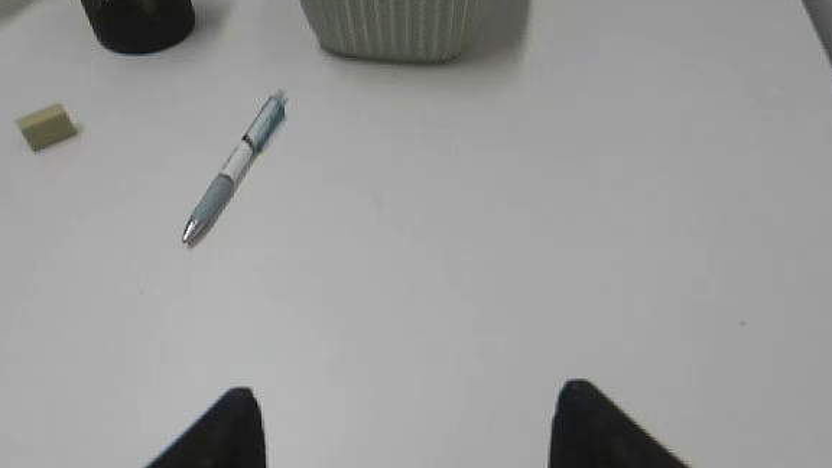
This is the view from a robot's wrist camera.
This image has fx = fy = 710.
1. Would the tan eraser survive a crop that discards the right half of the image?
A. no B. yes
B.
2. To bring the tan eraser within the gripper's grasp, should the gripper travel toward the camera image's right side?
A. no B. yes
A.
